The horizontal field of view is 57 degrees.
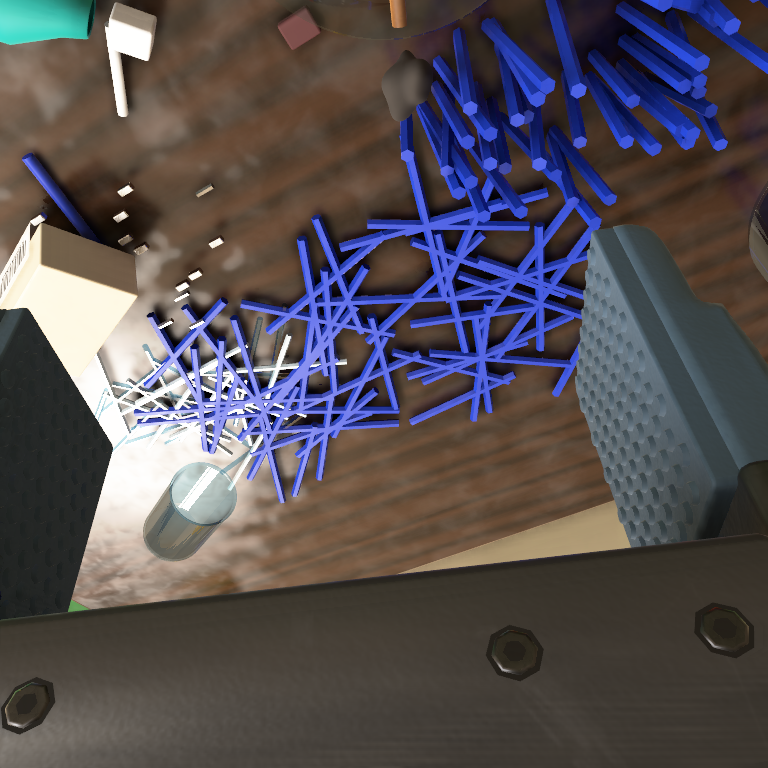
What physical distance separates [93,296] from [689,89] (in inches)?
18.40

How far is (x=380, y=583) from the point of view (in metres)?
0.067

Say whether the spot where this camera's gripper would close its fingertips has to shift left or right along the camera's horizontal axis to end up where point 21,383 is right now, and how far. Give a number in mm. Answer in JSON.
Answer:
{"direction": "left", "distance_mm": 48}

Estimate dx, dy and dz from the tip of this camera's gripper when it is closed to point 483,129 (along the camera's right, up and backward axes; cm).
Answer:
(7.2, 15.1, -30.5)

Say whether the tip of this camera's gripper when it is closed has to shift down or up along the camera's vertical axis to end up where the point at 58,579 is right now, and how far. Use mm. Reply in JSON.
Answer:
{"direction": "down", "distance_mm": 39}

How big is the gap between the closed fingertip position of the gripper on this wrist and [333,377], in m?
0.620

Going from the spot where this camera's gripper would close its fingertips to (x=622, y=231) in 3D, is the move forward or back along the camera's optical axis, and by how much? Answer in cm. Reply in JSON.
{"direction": "back", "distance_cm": 1.8}

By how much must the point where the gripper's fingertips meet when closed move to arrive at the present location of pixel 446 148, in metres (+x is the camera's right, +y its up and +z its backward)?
(0.054, 0.154, -0.350)

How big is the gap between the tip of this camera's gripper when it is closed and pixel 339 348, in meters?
0.608

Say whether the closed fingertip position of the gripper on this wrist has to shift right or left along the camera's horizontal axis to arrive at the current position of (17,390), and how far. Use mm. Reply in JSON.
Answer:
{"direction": "left", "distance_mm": 48}

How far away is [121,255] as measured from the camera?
609 millimetres

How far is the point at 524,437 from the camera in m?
0.856

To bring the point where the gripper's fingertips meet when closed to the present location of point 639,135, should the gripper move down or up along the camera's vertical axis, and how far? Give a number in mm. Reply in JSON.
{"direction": "up", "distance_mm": 161}

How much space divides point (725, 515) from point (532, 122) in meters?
0.453

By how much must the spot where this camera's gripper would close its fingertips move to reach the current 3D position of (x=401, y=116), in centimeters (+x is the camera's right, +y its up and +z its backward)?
(2.2, 16.8, -32.9)

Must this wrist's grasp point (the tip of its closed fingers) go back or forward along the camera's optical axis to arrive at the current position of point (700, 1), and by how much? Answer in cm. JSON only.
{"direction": "forward", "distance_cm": 29.4}

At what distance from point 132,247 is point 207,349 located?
13.4 centimetres

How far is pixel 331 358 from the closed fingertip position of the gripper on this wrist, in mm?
601

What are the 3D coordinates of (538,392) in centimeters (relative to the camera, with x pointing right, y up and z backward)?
(17.5, -1.0, -80.1)

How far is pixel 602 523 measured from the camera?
2007 millimetres
